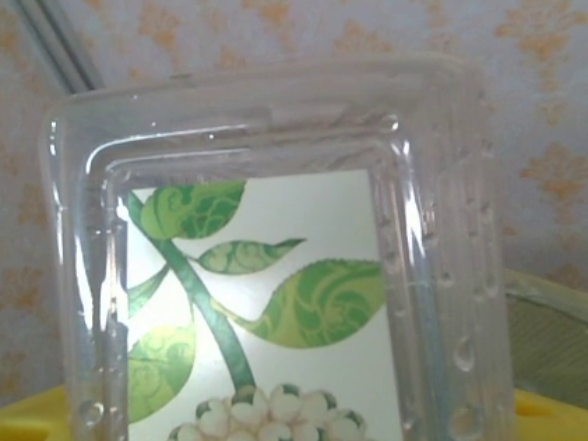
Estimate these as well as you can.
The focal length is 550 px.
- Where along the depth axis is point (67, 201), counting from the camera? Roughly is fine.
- around 6 centimeters
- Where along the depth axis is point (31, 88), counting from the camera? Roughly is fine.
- around 61 centimeters
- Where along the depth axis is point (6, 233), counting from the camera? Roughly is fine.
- around 60 centimeters
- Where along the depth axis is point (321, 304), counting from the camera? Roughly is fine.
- around 6 centimeters
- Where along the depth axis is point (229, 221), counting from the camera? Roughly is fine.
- around 6 centimeters
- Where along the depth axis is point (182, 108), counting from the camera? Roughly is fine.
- around 6 centimeters
